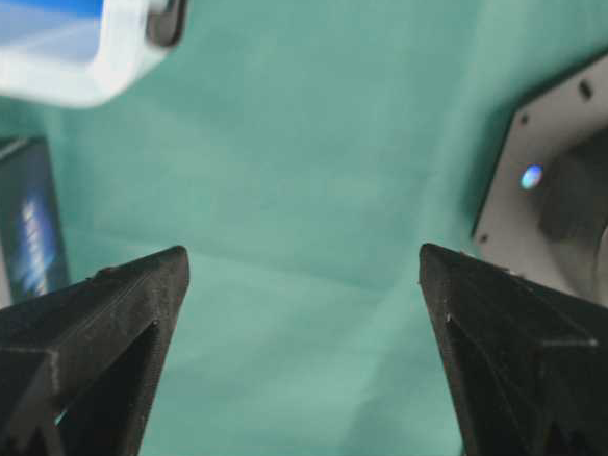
Q: Could you tell me how far apart the surface at (459, 277) and the surface at (173, 357) really are? Tell me briefly.
A: roughly 39.4 centimetres
Q: Depth reading at the surface at (553, 303)? Tell me briefly.
A: 10.8 centimetres.
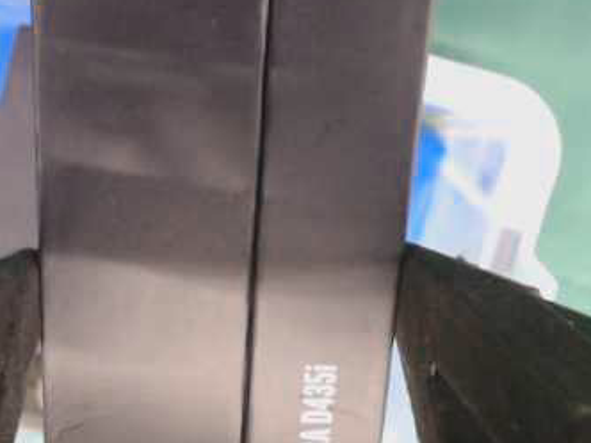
Q: Could you tell me how far apart the surface at (445, 189) and the surface at (317, 280) really are? Tell me briefly.
A: roughly 33.3 centimetres
Q: Depth reading at the surface at (445, 189)? Tell me briefly.
A: 47.3 centimetres.
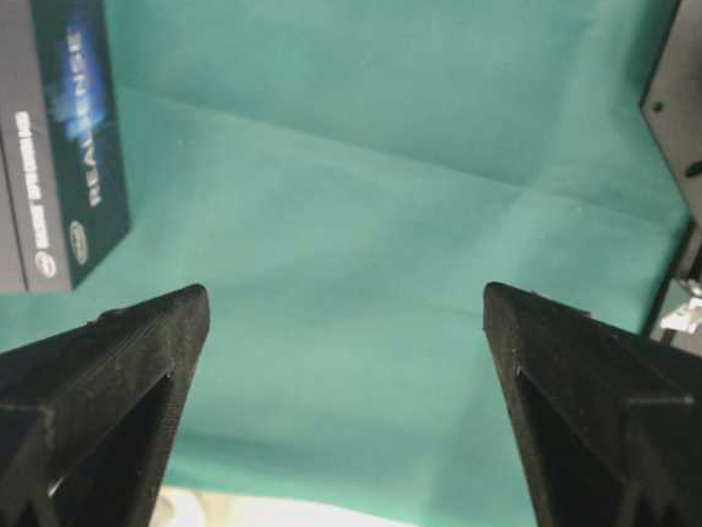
Q: Could you tell me how far apart the surface at (580, 62) and the surface at (475, 308) really are? Tell me briefly.
A: roughly 14.7 centimetres
Q: Depth reading at the surface at (592, 500)? Tell me briefly.
A: 11.7 centimetres.
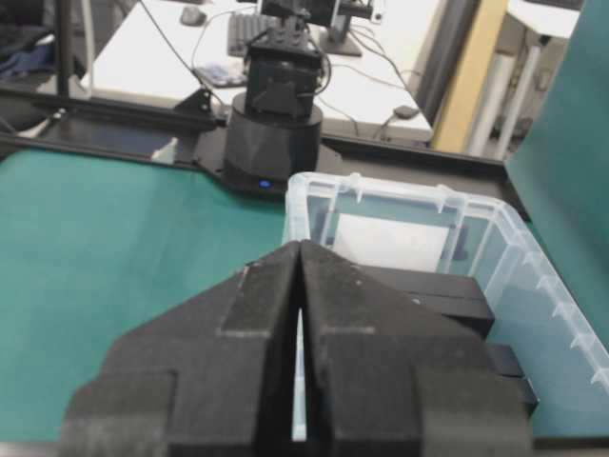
Q: Could you tell me how far apart the surface at (173, 66) and the surface at (255, 284) really are? Tell me briefly.
A: roughly 114.5 centimetres
Q: Depth reading at the surface at (96, 311)? Tell me briefly.
A: 55.7 centimetres.
